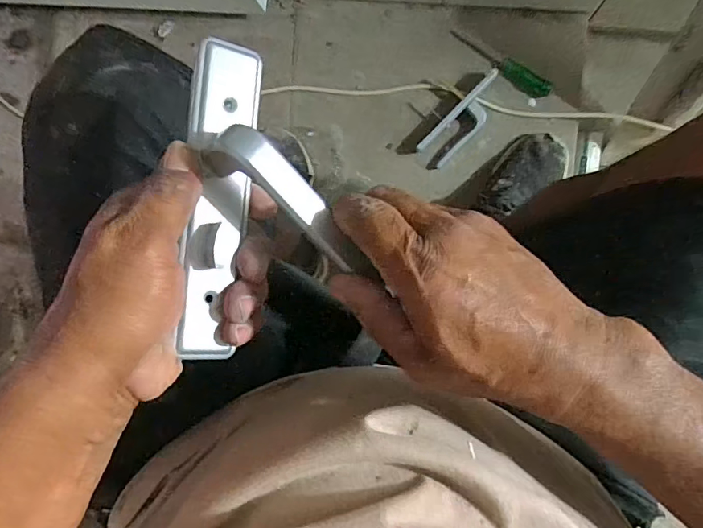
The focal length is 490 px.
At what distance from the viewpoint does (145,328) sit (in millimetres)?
231

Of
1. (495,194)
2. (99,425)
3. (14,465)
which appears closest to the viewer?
(14,465)

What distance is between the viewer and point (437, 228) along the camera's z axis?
0.23 m

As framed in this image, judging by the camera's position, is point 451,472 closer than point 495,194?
Yes

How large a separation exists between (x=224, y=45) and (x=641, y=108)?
0.70 m

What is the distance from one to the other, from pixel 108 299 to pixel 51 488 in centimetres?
9.8

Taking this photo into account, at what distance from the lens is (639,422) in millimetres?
222

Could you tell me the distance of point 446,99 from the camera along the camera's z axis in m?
0.83

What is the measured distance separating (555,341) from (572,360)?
1.1cm

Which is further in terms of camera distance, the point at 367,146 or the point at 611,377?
the point at 367,146

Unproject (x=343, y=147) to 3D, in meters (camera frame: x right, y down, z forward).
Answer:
(-0.016, -0.214, 0.908)

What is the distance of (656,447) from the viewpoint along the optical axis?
0.22m

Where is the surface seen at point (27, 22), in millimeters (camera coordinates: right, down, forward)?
(-635, -472, 969)

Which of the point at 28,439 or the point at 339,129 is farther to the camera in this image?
the point at 339,129

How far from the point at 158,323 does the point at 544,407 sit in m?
0.19

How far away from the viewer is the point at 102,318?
0.22 m

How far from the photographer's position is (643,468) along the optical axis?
0.23 m

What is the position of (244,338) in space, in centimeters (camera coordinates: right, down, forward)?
(-6.0, 4.2, 27.6)

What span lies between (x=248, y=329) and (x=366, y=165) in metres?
0.67

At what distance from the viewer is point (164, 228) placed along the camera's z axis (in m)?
0.23

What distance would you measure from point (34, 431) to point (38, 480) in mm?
30

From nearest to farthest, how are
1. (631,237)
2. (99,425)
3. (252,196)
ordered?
(99,425)
(252,196)
(631,237)

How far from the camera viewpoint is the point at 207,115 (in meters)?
0.27
